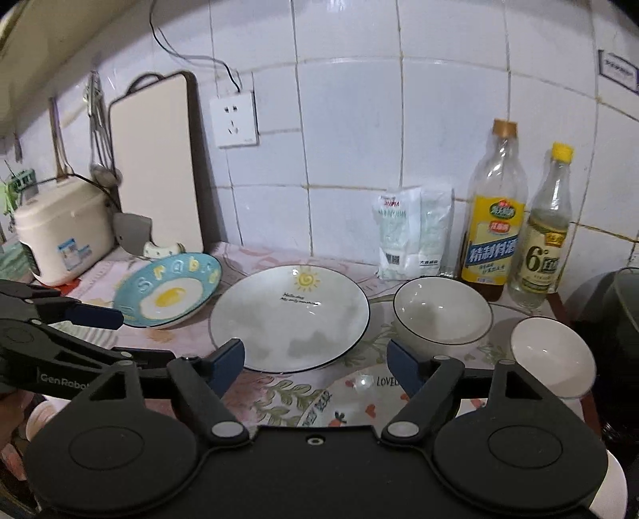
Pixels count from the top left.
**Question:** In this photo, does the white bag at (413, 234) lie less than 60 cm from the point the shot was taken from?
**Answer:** yes

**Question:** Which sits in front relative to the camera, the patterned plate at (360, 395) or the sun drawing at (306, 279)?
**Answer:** the patterned plate

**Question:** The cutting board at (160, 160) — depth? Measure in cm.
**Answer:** around 49.6 cm

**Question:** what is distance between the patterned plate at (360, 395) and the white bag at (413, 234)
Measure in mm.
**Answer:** around 245 mm

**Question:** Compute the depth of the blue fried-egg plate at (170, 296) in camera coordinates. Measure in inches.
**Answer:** around 18.0 in

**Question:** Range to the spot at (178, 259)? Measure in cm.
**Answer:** around 51.9 cm

